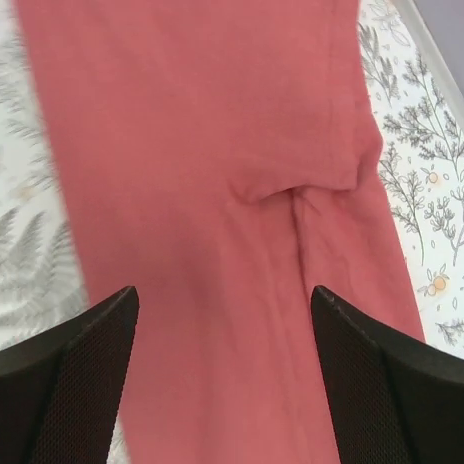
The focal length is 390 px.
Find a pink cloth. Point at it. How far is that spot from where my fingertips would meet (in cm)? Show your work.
Where the fingertips would meet: pixel (223, 295), depth ≈ 14.9 cm
Pink cloth: pixel (214, 137), depth ≈ 29.8 cm
Forward = object depth − fingertip depth = 29.8 − 14.9 = 14.9 cm
Right of the fingertips ≈ -0.8 cm
Down from the fingertips ≈ -10.0 cm
Total distance = √(forward² + right² + down²) = √(14.9² + (-0.8)² + (-10.0)²) = 18.0 cm
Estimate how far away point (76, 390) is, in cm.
9.0
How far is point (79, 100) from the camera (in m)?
0.280
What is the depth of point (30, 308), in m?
0.276
